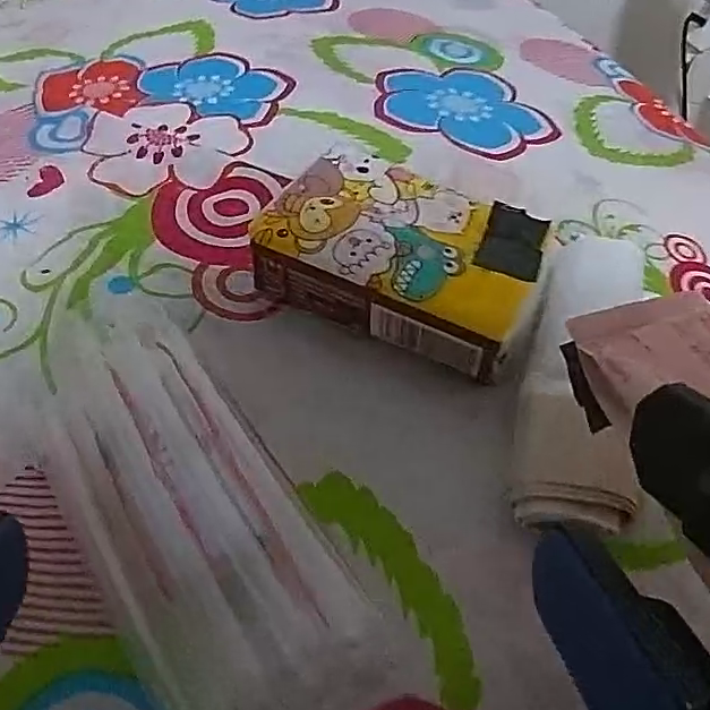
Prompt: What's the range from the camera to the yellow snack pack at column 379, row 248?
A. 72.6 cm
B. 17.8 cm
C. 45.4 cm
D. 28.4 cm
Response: B

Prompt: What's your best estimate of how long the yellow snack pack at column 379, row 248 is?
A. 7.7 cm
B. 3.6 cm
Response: A

